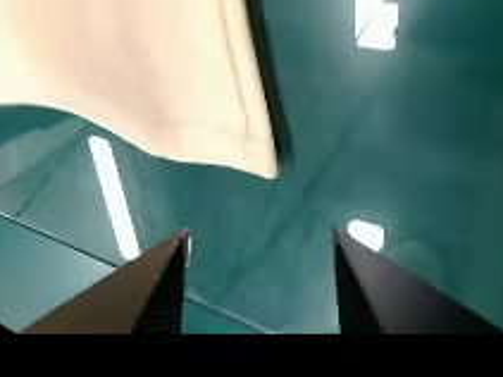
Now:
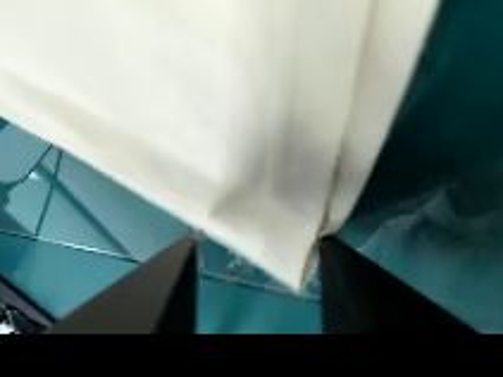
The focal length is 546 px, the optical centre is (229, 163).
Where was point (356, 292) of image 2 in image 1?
on the gripper
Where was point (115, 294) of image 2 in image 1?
on the gripper
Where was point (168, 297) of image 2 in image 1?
on the gripper
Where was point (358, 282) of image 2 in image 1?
on the gripper
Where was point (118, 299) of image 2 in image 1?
on the gripper
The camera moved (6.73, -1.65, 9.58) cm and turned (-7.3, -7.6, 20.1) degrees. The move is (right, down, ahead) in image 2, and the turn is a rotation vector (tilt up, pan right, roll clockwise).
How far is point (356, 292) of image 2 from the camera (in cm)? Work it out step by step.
In image 1: it moves with the camera, so can't triangulate
Depth ≈ 13.3 cm
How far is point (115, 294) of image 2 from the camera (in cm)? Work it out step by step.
In image 1: it moves with the camera, so can't triangulate
Depth ≈ 12.0 cm
